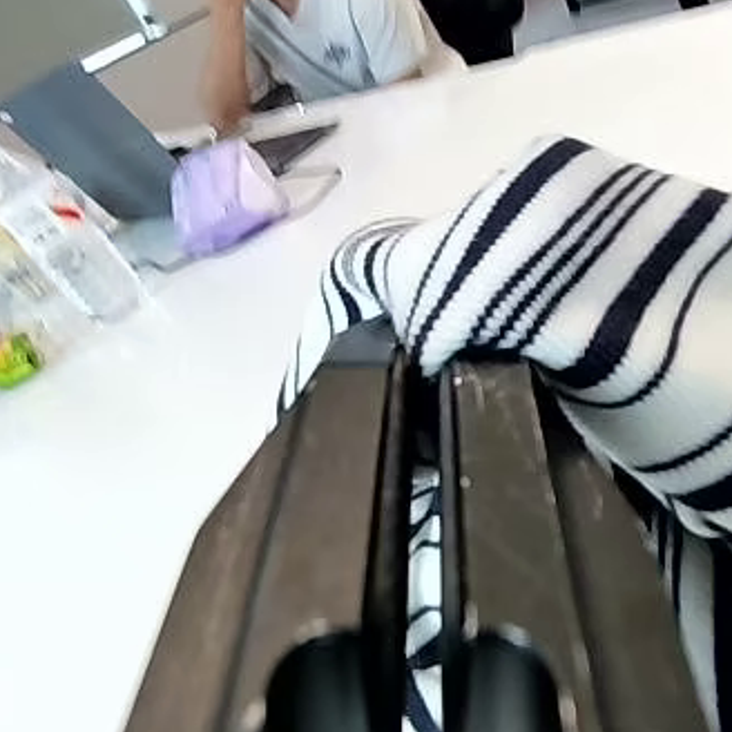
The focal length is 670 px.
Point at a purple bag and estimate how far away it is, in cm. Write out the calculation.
Location: (224, 190)
Edges: (173, 214), (272, 175)
Apparent size = sqrt((272 - 173)**2 + (214 - 175)**2) = 106 px
Physical size ~ 12.2 cm
Distance from the camera = focal length * physical size / apparent size = 670 * 12.2 / 106 = 77.1 cm
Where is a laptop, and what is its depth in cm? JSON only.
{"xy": [121, 137], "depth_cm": 83.1}
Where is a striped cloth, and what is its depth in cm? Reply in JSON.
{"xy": [708, 353], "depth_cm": 8.5}
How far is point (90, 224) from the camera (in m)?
0.652
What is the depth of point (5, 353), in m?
0.641
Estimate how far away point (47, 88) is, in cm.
82.2
